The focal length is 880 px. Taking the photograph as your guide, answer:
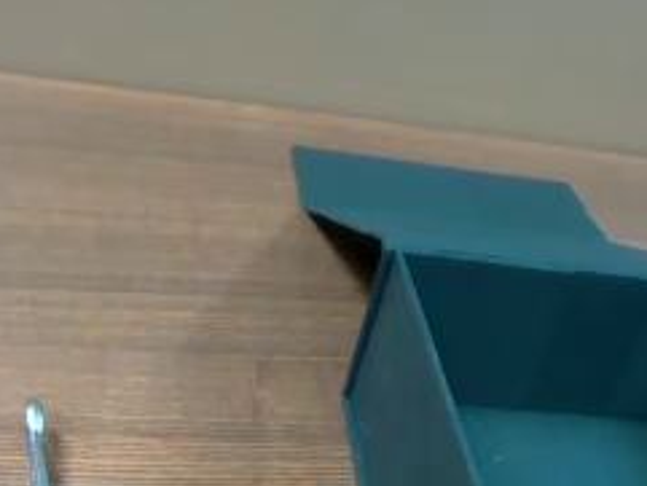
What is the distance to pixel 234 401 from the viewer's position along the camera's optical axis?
364 mm

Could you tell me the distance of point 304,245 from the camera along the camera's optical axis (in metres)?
0.48

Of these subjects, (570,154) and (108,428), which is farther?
(570,154)

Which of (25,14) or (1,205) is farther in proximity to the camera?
(25,14)

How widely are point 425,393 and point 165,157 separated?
0.975 ft

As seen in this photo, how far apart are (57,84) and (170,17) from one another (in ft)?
0.29

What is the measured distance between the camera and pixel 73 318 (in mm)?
388

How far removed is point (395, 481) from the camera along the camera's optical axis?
0.30m

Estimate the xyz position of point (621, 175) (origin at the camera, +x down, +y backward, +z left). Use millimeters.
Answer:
(-50, -654, -223)

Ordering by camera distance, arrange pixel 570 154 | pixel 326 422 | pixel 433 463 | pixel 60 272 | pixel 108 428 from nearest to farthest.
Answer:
pixel 433 463
pixel 108 428
pixel 326 422
pixel 60 272
pixel 570 154

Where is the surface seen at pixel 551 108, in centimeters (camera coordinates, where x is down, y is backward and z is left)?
(-10.3, -67.6, -17.6)

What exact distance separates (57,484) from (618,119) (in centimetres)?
53.5

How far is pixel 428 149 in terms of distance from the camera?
62.4 cm

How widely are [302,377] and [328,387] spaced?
1.3 centimetres

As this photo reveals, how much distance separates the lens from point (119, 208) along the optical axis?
0.47m

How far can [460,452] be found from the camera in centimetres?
25.2

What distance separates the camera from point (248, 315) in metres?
0.42

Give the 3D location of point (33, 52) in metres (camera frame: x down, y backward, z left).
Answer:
(-0.128, -0.588, 0.196)

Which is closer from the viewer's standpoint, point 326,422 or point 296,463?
point 296,463

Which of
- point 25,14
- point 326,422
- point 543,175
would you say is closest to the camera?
point 326,422

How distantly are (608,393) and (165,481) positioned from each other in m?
0.20

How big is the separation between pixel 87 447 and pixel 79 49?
34.6 cm

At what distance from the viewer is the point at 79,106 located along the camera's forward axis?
567mm
